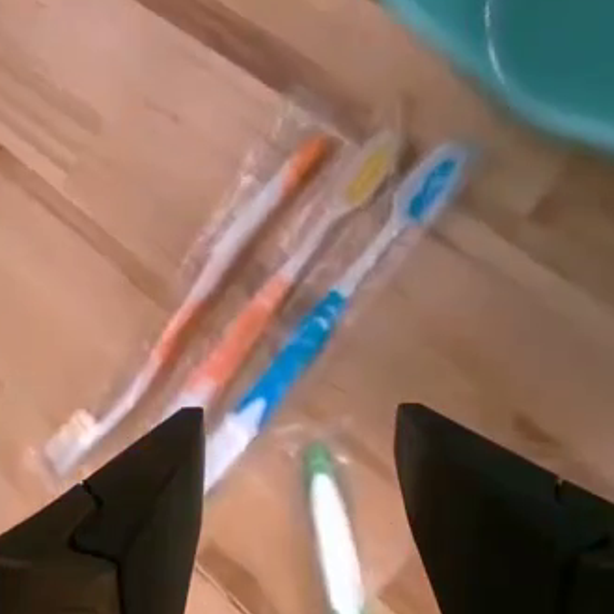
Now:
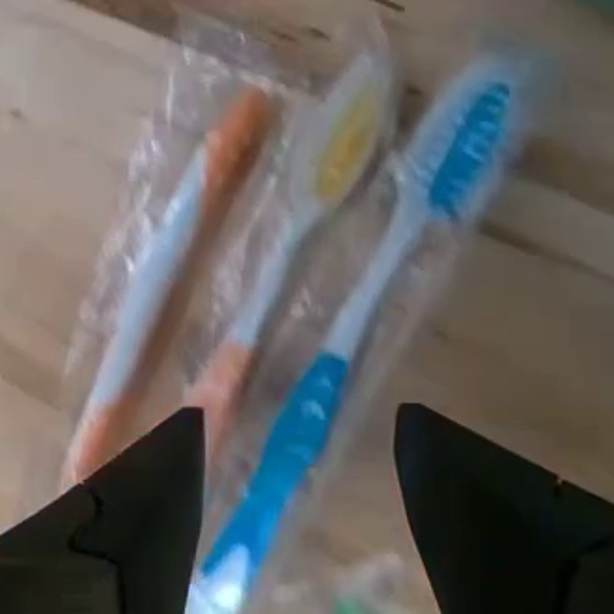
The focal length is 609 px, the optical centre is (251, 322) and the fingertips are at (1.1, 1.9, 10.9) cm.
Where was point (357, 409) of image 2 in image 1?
[346, 327]
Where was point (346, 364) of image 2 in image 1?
[345, 300]
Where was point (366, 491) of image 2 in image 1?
[339, 382]
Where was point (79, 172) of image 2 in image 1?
[208, 160]
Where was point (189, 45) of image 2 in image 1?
[293, 102]
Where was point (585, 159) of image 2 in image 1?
[494, 206]
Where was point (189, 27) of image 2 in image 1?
[295, 92]
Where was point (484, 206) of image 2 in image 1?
[434, 219]
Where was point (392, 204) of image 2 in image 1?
[387, 212]
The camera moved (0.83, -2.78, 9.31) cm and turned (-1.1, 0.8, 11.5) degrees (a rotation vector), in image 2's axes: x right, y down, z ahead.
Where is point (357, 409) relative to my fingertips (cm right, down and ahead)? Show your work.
Match in image 1: (346, 327)
Lens distortion: small
With the camera's turn undone = (346, 327) rotated by (1.1, -0.8, -11.5) degrees = (335, 297)
Parallax in y = 297 − 409 = -112 px
Pixels from centre = 297 − 322 = -25 px
Depth = (focal length × move down − pixels from centre × move ahead) / parallax = (609 × (-2.78) − (-25) × 9.31) / (-112) = (-1693.02 − (-232.75)) / (-112) = -1460.27 / (-112) = 13.0 cm
Right of the camera = (x − centre x) × depth / focal length = (357 − 251) × 13.0 / 609 = 2.3 cm
Down from the camera = (y − centre y) × depth / focal length = (409 − 322) × 13.0 / 609 = 1.9 cm
Offset = (right, down, depth) − fingertips = (2.3, 1.9, 13.0) − (1.1, 1.9, 10.9) = (1.2, 0.0, 2.1) cm
Between the fingers? no
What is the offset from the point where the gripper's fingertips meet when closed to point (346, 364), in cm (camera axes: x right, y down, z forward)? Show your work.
Match in image 1: (345, 300)
Lens distortion: small
With the camera's turn undone = (345, 300) rotated by (1.1, -0.8, -11.5) degrees = (329, 271)
Parallax in y = 271 − 364 = -93 px
Pixels from centre = 271 − 322 = -51 px
Depth = (focal length × move down − pixels from centre × move ahead) / parallax = (609 × (-2.78) − (-51) × 9.31) / (-93) = (-1693.02 − (-474.81)) / (-93) = -1218.21 / (-93) = 13.1 cm
Right of the camera = (x − centre x) × depth / focal length = (346 − 251) × 13.1 / 609 = 2.0 cm
Down from the camera = (y − centre y) × depth / focal length = (364 − 322) × 13.1 / 609 = 0.9 cm
Offset = (right, down, depth) − fingertips = (2.0, 0.9, 13.1) − (1.1, 1.9, 10.9) = (0.9, -1.0, 2.2) cm
Between the fingers? no
